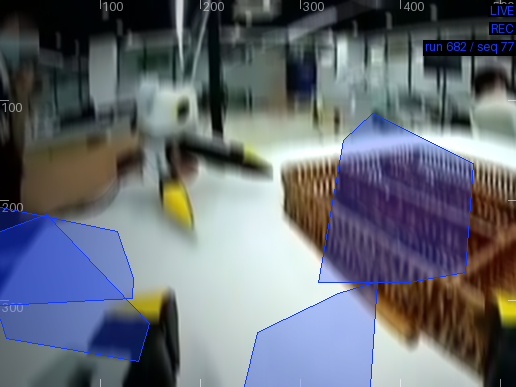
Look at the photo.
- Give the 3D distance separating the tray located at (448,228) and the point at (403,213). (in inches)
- 2.3in
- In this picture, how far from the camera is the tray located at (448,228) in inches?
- 8.1in
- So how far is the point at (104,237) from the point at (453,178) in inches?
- 17.0in
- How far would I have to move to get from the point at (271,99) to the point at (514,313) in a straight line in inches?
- 235.3in
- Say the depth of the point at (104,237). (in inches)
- 12.9in
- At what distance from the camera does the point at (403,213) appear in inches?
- 10.3in
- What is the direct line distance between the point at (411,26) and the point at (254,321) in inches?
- 243.1in
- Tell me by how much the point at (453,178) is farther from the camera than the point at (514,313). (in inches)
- 8.4in
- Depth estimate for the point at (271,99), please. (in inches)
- 224.7in
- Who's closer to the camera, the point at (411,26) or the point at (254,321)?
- the point at (254,321)
